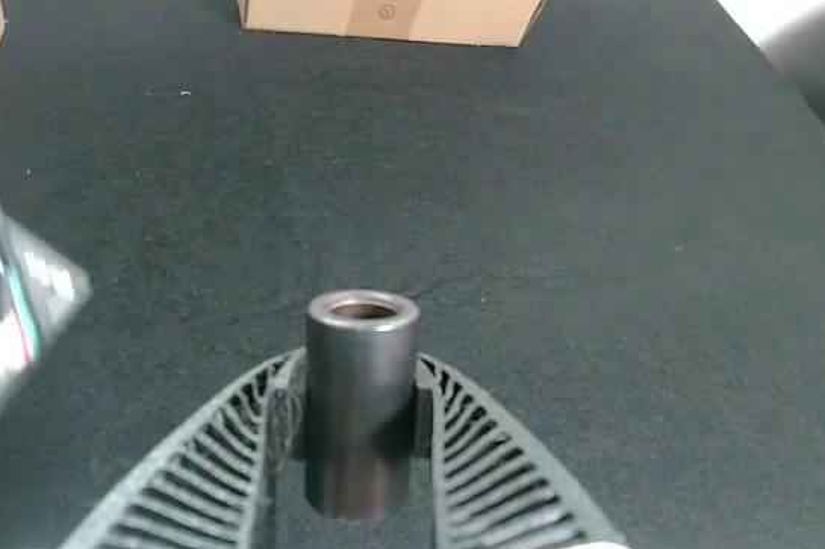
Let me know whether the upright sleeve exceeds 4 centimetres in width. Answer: No.
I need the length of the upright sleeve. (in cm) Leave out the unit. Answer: 4.1
